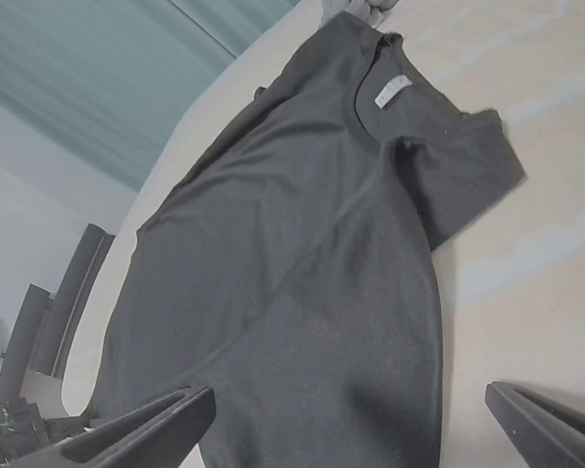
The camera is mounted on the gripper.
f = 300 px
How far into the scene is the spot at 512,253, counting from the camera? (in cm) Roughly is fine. 10 centimeters
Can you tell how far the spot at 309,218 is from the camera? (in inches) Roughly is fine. 8 inches
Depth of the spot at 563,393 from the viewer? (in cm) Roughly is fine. 6 centimeters
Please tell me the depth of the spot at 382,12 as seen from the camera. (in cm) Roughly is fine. 32 centimeters
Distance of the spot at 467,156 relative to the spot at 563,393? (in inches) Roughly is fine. 4 inches
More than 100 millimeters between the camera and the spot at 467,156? yep
